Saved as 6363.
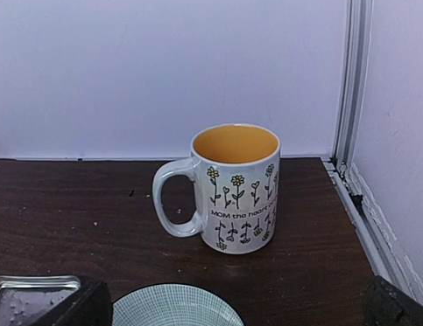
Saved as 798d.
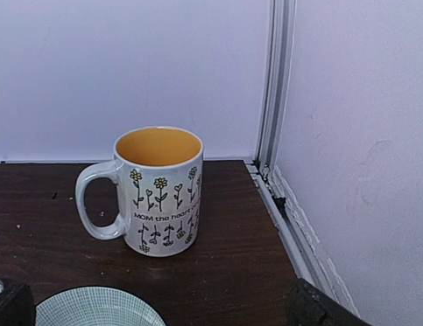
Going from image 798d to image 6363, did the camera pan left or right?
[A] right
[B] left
[B] left

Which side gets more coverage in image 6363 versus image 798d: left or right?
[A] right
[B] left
[B] left

